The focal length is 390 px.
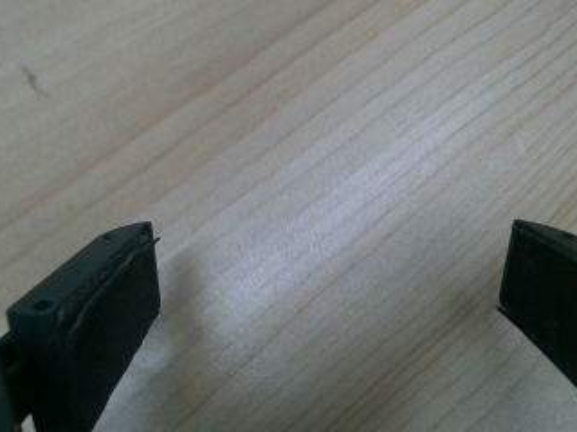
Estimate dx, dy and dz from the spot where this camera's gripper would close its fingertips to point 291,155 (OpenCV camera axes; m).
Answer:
(-0.008, -0.026, 0.008)

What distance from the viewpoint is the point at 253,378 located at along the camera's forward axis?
10.2 centimetres

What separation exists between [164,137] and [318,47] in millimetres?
60

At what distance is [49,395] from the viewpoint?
59 millimetres

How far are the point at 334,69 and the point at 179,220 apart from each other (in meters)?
0.071

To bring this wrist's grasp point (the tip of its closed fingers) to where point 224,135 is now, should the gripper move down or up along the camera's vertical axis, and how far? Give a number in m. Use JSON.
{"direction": "up", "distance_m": 0.033}

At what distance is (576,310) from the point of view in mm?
71

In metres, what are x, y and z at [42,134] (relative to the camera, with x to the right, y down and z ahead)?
(-0.079, -0.026, 0.125)

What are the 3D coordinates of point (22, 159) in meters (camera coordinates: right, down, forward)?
(-0.084, -0.018, 0.122)

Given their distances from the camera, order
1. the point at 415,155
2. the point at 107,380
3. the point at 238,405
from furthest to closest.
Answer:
1. the point at 415,155
2. the point at 238,405
3. the point at 107,380

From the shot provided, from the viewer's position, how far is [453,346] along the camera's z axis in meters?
0.103

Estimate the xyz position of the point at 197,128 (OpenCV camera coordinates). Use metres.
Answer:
(-0.029, -0.028, 0.124)

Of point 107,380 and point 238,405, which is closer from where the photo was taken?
point 107,380

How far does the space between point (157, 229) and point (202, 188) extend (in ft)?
0.059

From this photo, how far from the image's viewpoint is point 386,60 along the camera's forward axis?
131 mm

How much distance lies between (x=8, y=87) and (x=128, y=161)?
2.08 inches

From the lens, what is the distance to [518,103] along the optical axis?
0.411ft

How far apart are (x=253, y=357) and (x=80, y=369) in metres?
0.050

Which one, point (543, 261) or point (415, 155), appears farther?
point (415, 155)

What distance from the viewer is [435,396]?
0.327ft

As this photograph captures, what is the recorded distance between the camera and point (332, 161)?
12.0 cm

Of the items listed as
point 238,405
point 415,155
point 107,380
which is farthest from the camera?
point 415,155

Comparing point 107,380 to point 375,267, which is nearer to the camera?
point 107,380

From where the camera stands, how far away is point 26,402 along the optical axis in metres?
0.057

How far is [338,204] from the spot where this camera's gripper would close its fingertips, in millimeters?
12

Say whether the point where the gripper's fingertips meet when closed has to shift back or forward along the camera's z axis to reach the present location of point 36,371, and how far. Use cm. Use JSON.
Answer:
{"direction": "back", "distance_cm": 5.6}

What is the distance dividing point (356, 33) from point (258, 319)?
10.1 cm
